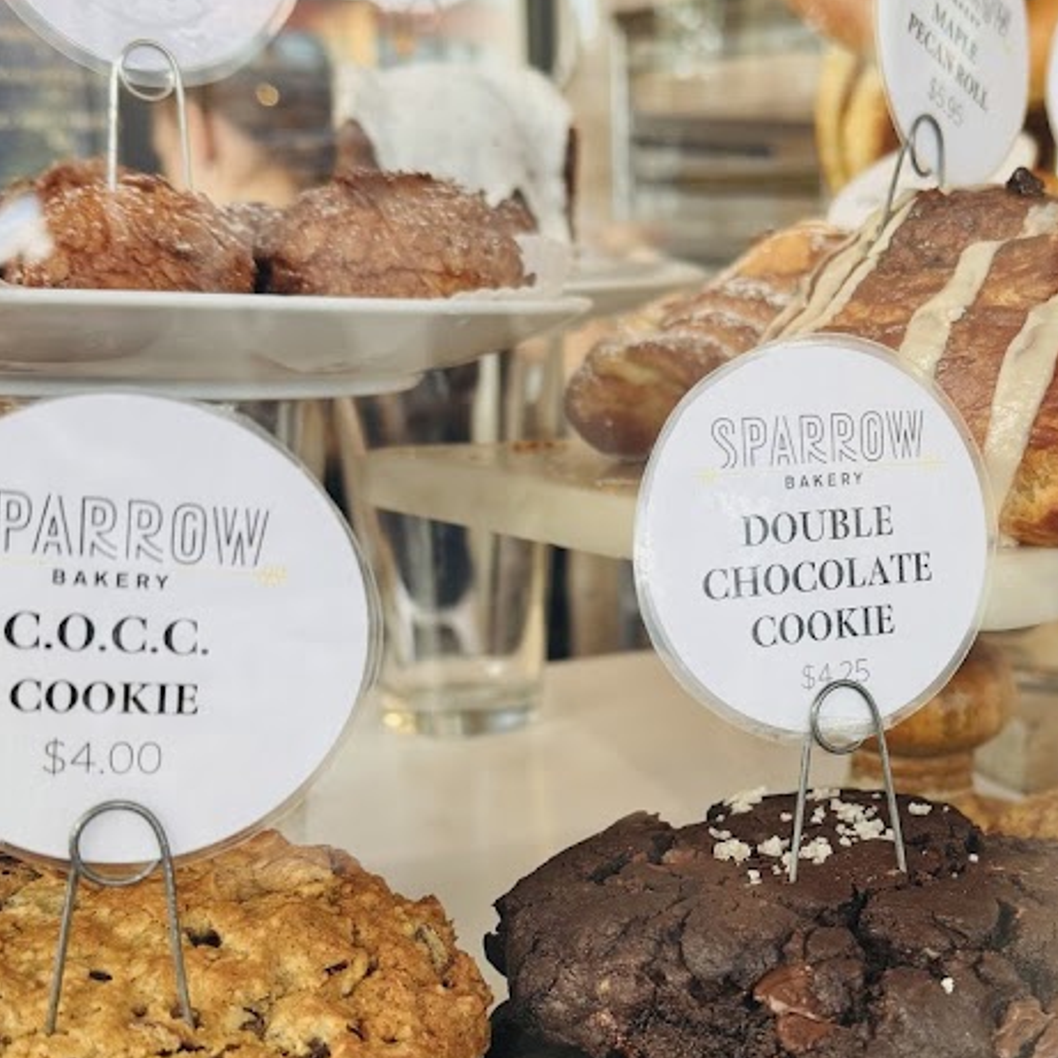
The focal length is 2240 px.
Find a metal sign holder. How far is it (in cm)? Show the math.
Pixel: (118, 882)
Edge pixels: (51, 1033), (120, 799)
Span in the image = √((120 − 51)² + (1033 − 799)²) = 244 px
Actual span ≈ 3.6 cm
Depth = focal length × actual span ÷ span in the image = 2240 × 3.6 ÷ 244 = 33.0 cm
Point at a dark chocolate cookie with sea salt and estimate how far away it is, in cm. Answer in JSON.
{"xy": [838, 958], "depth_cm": 34.2}
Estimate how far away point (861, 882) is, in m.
0.36
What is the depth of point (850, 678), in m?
0.36
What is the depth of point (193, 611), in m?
0.32
